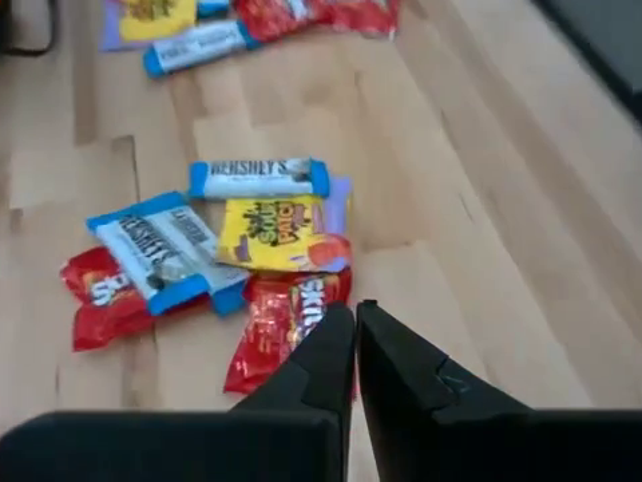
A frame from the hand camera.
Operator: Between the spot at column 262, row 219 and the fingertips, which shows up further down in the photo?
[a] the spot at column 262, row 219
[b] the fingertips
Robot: [b]
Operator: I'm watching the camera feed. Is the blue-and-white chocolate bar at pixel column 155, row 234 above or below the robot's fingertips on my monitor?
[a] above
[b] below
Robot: [a]
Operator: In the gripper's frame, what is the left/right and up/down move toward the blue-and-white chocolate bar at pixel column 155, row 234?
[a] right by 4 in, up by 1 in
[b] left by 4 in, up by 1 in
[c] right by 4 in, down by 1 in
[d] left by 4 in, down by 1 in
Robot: [d]
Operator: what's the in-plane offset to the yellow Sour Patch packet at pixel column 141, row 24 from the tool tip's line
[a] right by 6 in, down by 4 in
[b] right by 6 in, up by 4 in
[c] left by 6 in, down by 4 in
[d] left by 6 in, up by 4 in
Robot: [d]
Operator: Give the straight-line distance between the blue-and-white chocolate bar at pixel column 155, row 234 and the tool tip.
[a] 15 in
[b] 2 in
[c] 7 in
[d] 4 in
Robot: [c]
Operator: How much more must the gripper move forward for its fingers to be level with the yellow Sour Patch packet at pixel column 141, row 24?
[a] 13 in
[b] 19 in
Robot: [a]
